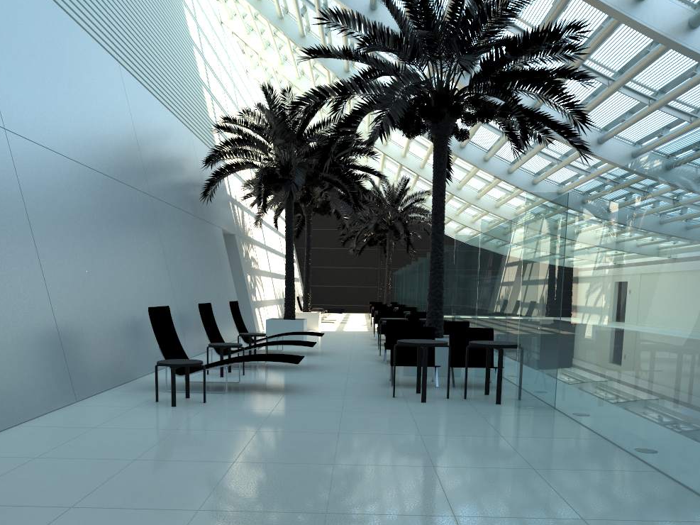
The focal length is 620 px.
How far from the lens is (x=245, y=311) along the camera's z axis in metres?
20.7

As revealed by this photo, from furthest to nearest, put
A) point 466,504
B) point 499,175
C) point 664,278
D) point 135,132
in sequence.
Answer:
1. point 499,175
2. point 135,132
3. point 664,278
4. point 466,504

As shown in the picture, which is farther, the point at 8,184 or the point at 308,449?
the point at 8,184

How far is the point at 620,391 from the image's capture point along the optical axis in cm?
573

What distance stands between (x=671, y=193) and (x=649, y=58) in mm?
8083

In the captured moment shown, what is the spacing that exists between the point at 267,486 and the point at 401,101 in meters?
6.80

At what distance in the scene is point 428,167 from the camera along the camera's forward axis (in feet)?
95.0

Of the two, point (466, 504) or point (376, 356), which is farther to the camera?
point (376, 356)

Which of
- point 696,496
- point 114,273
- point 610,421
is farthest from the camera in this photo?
point 114,273

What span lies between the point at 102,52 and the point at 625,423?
10.7 meters

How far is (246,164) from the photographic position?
16.6m

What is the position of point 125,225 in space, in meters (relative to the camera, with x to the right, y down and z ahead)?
(-3.79, -0.59, 10.77)

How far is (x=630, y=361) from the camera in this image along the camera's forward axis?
18.3ft

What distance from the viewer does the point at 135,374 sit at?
31.0ft

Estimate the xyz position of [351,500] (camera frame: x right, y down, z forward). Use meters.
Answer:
(0.01, 1.60, 4.00)

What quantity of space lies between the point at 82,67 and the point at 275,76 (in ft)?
75.2

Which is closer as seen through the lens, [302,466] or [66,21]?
[302,466]

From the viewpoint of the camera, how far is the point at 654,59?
12.0m

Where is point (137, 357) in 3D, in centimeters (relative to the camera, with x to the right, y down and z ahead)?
(-338, 150, 975)

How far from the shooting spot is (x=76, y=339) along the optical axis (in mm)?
7884

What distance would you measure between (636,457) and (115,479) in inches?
172

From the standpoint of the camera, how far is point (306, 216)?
22752 mm

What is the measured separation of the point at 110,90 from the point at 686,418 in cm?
1080
